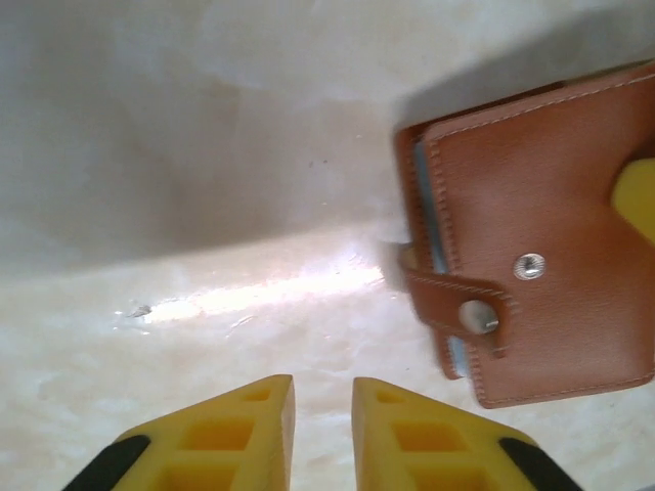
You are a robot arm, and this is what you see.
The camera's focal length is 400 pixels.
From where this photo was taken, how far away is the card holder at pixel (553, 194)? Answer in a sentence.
The camera is separated from the card holder at pixel (553, 194) by 122 mm.
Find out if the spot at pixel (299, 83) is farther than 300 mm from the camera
no
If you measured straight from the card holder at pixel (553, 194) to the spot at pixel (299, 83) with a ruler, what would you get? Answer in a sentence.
Measured in 3D, the distance from the card holder at pixel (553, 194) to the spot at pixel (299, 83) is 84 mm.
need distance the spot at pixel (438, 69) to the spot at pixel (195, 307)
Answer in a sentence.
The distance separating the spot at pixel (438, 69) and the spot at pixel (195, 307) is roughly 110 mm.
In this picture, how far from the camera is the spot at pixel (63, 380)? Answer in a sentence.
Seen from the camera, the spot at pixel (63, 380) lies at a depth of 133 mm.
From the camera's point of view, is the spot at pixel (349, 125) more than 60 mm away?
yes
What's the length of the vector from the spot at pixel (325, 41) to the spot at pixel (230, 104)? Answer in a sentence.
The spot at pixel (325, 41) and the spot at pixel (230, 104) sit about 33 mm from each other.
